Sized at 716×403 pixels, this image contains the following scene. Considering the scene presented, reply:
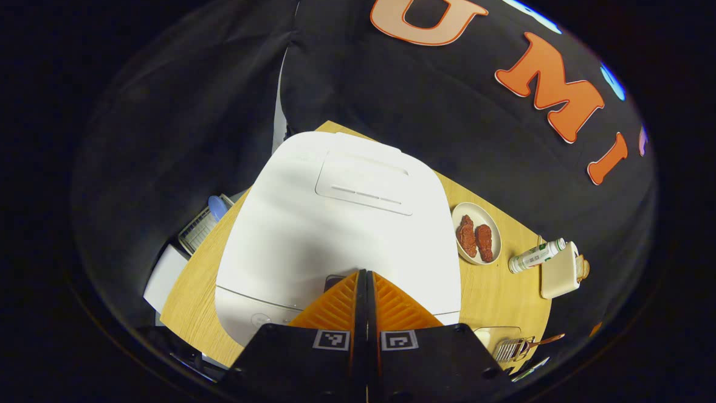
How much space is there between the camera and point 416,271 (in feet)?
0.58

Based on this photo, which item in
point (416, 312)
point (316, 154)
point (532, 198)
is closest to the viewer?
point (416, 312)

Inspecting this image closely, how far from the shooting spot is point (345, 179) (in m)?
0.23

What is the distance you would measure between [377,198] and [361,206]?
2.4 centimetres

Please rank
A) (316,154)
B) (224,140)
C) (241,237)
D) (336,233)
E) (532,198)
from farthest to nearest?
(224,140)
(532,198)
(316,154)
(336,233)
(241,237)

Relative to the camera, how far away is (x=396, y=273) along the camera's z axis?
0.17 m

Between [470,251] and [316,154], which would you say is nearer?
[316,154]

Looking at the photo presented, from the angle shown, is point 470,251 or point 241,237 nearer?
point 241,237

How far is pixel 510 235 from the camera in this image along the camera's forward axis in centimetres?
53.9

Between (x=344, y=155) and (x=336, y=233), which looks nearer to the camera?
(x=336, y=233)

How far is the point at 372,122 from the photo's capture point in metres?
0.66

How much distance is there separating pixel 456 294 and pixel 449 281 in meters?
0.02

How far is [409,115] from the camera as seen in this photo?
56.3 centimetres

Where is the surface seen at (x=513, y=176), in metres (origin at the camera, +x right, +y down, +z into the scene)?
(0.515, -0.090, 0.486)

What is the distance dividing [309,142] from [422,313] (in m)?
0.25

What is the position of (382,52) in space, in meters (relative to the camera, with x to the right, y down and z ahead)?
(0.068, -0.523, 0.427)

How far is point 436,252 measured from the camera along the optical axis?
7.79 inches

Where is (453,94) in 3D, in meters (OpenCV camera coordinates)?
(0.275, -0.353, 0.431)

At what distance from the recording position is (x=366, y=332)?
75 mm

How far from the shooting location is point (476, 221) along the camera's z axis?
0.52m

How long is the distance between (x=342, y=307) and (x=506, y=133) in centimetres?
62.2

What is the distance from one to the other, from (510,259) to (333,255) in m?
0.60

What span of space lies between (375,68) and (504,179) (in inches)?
23.61
